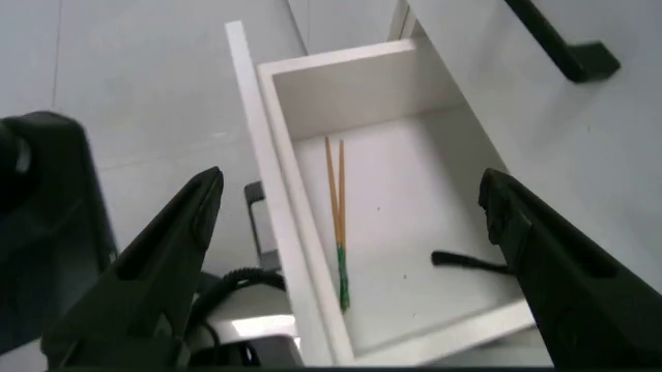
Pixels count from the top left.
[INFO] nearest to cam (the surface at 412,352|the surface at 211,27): The surface at 412,352
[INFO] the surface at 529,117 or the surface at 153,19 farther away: The surface at 153,19
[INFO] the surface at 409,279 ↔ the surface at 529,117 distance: 21.6 centimeters
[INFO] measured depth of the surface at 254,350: 49.8 centimeters
